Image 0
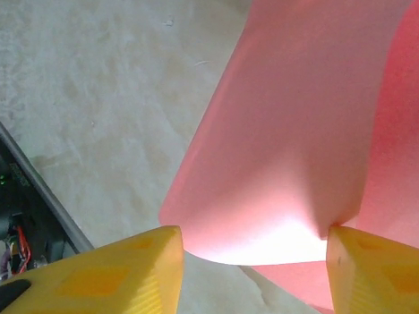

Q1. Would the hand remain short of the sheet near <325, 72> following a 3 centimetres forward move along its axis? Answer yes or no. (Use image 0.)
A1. Yes.

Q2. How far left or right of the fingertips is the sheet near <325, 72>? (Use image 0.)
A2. Right: 2.5 centimetres.

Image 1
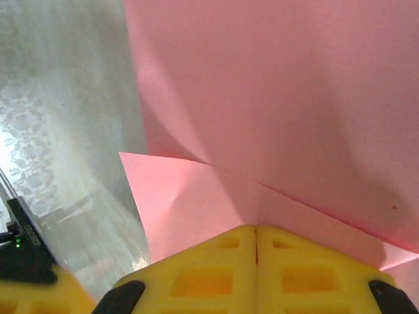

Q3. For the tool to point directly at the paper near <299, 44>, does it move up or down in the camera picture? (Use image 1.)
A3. Up.

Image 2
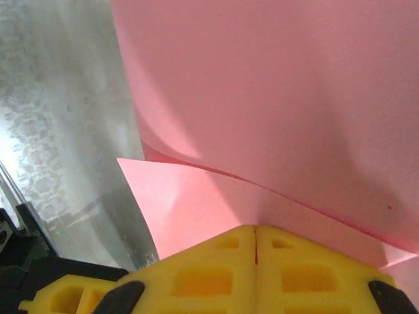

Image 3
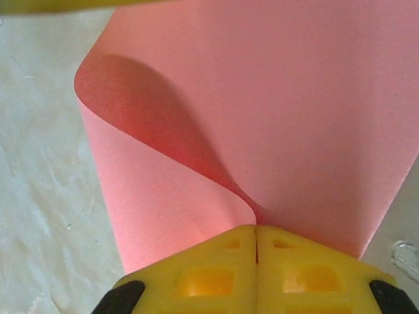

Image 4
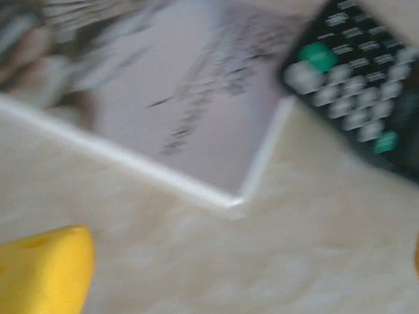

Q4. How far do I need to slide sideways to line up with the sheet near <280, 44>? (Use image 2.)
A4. Right: 0.5 centimetres.

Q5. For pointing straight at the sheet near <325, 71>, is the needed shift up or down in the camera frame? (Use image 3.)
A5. Up.

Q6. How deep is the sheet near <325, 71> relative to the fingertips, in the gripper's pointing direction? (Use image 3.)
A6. About 0.9 centimetres.

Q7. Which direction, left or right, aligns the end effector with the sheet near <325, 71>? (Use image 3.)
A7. Right.

